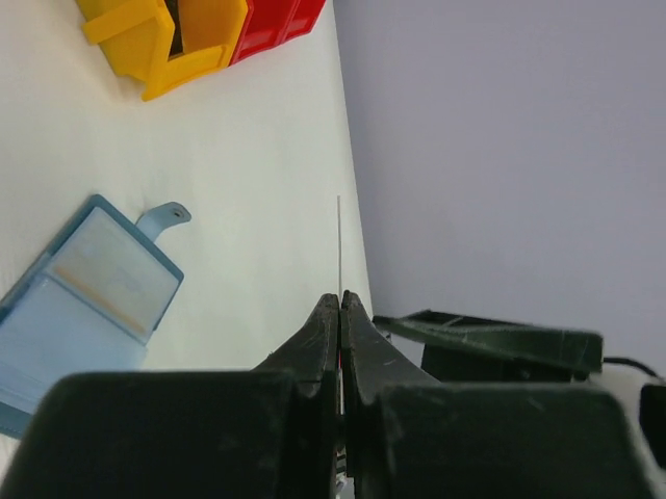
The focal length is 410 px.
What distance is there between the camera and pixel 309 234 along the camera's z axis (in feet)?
1.942

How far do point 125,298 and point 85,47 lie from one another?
194 millimetres

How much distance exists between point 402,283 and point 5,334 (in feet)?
2.215

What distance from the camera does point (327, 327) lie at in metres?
0.106

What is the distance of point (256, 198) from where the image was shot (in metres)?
0.484

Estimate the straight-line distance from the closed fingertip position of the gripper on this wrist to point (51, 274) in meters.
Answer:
0.220

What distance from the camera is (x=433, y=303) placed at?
80.6 centimetres

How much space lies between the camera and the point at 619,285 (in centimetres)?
66.7

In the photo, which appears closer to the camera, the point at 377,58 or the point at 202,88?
the point at 202,88

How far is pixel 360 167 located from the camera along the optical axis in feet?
2.735

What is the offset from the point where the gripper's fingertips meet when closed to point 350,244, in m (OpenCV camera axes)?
(0.020, -0.029, 0.573)

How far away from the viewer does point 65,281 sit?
0.269m

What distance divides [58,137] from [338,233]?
0.452 meters

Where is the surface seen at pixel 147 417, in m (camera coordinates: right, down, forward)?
(-0.015, 0.013, 0.032)

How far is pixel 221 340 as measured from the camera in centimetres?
40.4

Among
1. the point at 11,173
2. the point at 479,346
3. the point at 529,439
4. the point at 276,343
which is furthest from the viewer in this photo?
the point at 276,343

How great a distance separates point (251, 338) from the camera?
1.466ft

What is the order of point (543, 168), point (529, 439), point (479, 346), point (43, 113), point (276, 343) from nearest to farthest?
1. point (529, 439)
2. point (479, 346)
3. point (43, 113)
4. point (276, 343)
5. point (543, 168)

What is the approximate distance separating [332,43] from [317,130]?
0.215m

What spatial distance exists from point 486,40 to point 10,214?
746 mm

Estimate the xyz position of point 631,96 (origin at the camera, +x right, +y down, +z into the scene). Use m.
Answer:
(0.460, -0.242, 0.631)

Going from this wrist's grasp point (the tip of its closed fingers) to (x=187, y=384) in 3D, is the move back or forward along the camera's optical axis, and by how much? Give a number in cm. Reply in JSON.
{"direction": "back", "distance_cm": 11.5}

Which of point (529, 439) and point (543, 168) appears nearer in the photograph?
point (529, 439)

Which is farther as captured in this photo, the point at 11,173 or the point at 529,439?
the point at 11,173

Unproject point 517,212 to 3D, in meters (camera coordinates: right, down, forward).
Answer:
(0.319, -0.067, 0.721)

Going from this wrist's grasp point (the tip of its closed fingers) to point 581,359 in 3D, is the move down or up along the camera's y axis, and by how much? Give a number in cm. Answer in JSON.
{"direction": "down", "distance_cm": 3.8}

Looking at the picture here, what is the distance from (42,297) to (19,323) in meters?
0.020
